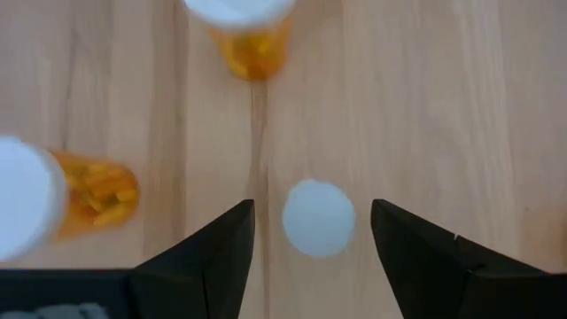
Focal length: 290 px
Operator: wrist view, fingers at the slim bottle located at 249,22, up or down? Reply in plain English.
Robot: Up, toward the slim bottle located at 249,22.
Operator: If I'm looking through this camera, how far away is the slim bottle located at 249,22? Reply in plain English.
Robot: Somewhere near 0.106 metres.
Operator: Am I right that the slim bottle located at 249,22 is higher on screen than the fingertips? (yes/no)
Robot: Yes.
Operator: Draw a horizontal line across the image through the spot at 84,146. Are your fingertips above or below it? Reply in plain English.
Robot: The fingertips appear below the spot at 84,146 in the image.
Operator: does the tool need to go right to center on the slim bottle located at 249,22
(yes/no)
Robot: no
